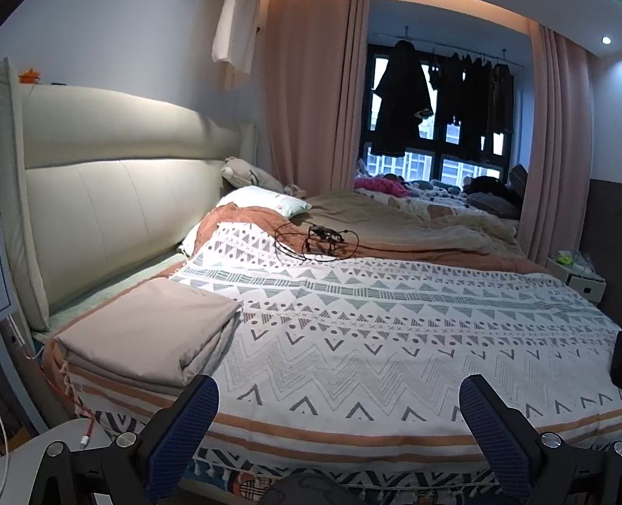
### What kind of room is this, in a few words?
A bedroom

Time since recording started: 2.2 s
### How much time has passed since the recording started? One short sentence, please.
2.2 seconds have passed since the recording started.

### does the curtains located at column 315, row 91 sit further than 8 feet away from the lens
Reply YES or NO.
NO.

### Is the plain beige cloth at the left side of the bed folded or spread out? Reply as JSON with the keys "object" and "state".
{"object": "beige cloth", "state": "folded"}

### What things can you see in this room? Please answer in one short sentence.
I can see a bed with a patterned cover, pillows, a bundle of black cable, pink curtains, dark clothes hanging by a window, and a small white bedside table.

